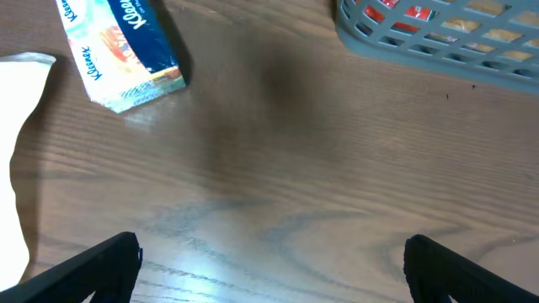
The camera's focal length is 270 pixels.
Input: to point at the packet near (126, 62) how must the gripper move in left right and up down
Output: 11.7 centimeters to the left; 4.0 centimeters up.
Input: how far till the fingertips are even with the packet near (126, 62)
Output: Roughly 15.9 centimeters.
